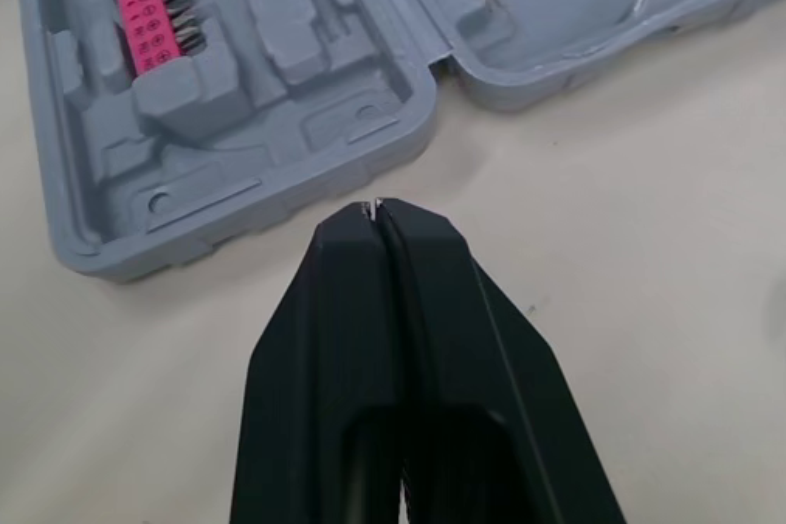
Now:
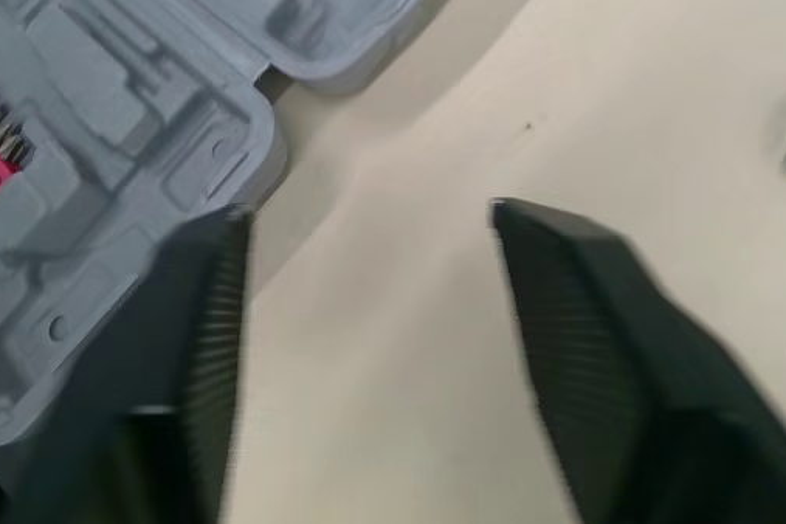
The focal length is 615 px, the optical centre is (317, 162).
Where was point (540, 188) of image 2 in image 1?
hidden
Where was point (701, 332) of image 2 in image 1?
on the gripper
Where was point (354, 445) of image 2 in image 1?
out of view
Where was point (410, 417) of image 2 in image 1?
out of view
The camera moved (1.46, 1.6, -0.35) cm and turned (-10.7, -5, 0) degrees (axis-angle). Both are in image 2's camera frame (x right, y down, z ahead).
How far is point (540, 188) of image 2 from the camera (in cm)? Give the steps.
Same point in image 1: hidden, so can't triangulate
Estimated depth ≈ 15.5 cm
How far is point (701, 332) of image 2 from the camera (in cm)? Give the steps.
Same point in image 1: it moves with the camera, so can't triangulate
Estimated depth ≈ 6.6 cm
